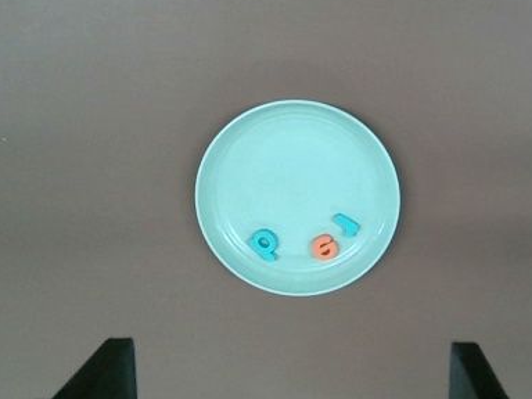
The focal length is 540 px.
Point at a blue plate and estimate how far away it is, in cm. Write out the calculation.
Location: (297, 190)
Endpoints: (196, 198), (399, 198)
Apparent span = 399 - 196 = 203 px
Physical span: about 19.8 cm
Depth = focal length * physical span / apparent span = 540 * 19.8 / 203 = 52.7 cm
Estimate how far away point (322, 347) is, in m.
0.579
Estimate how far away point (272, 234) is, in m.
0.544
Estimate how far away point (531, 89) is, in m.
0.512
